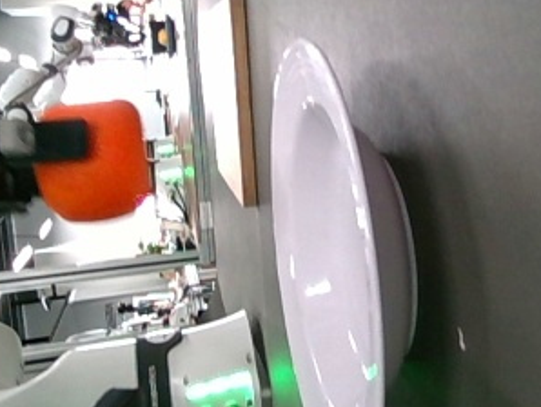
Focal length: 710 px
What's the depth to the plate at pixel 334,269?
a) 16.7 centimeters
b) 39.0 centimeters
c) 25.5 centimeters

b

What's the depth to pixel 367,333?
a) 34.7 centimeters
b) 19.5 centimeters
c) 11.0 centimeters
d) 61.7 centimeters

a

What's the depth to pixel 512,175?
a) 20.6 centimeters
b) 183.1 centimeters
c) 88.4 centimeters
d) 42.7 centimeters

a

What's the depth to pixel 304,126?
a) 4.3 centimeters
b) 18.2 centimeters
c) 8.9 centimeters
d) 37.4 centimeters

d

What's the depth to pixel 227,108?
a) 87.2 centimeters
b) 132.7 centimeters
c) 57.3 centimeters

a

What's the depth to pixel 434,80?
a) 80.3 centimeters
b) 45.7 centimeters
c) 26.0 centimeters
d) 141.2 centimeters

c

